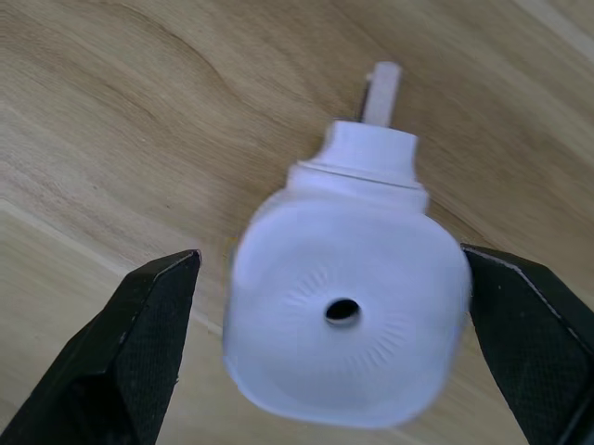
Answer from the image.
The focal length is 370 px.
Distance from camera to pixel x=425, y=297: does it exceed 6 cm? Yes
Pick the nearer of pixel x=340, y=95 and the mosquito repellent heater located at x=348, y=307. Reply in plain English. Going with the mosquito repellent heater located at x=348, y=307.
Which has the larger depth value, pixel x=561, y=149 or pixel x=332, y=198? Reply in plain English. It's pixel x=561, y=149.
Tell me the distance from the camera to pixel x=463, y=57. Give it in cm. Reply in plain English. Looks like 11.2 cm.
If I'm looking through this camera, how far away is pixel x=380, y=342 in cm? Reply in plain English. About 8.6 cm from the camera.
Report the depth value at pixel x=492, y=303. Give it in cm. Reply in plain English. That's 8.4 cm.
Next, the distance between the mosquito repellent heater located at x=348, y=307 and pixel x=332, y=198. Give it in cm. Reply in plain English. Looks like 2.6 cm.
